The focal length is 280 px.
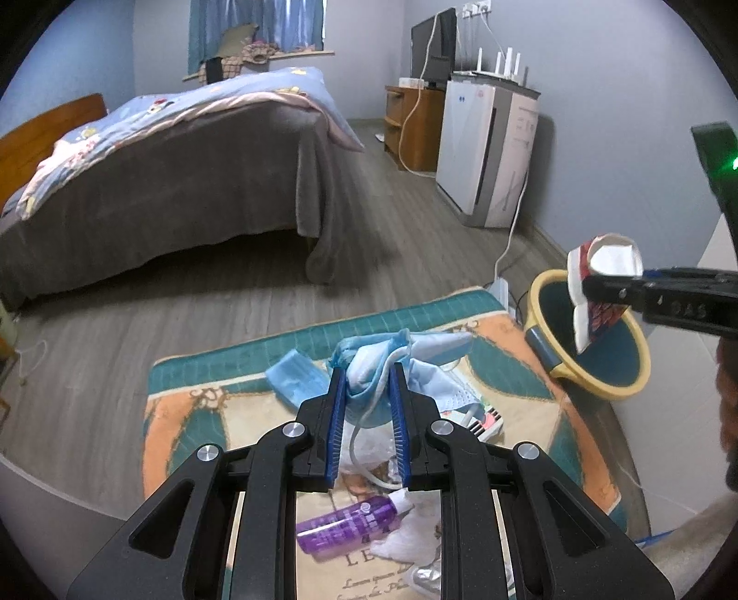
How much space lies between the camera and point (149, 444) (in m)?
0.22

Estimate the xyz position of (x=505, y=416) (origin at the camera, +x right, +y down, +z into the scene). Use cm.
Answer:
(15.4, 12.6, 27.7)

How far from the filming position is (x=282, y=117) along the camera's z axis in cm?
52.8

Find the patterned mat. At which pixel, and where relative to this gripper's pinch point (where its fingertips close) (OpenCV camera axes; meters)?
(194, 416), offset (-0.200, 0.092, 0.131)

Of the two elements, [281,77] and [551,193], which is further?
[551,193]

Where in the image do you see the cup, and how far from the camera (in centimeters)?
(604,317), 15.0 centimeters

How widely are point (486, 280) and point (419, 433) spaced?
826mm

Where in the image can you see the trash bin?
[595,388]

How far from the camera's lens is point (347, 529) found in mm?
180

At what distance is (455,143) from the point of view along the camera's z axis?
98.8 cm

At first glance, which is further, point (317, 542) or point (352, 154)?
point (352, 154)

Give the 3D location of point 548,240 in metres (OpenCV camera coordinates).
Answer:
(0.679, -0.246, 0.908)

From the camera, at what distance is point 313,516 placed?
0.21 metres

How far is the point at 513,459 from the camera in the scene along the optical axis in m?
0.06

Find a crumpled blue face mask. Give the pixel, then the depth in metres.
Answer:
(369,369), 0.125 metres

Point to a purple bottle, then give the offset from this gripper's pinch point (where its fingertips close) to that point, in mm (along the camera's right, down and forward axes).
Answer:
(346, 526), offset (-19, 148, 51)

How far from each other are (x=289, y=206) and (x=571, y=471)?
739mm

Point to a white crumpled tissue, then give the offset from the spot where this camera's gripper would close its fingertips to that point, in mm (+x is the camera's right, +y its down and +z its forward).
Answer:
(401, 540), offset (29, 174, 56)

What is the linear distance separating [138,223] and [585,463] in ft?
3.53

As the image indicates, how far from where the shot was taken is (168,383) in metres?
0.28

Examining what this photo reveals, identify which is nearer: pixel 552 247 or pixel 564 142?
pixel 564 142

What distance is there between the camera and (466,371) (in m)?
0.32

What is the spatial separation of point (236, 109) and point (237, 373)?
600 mm
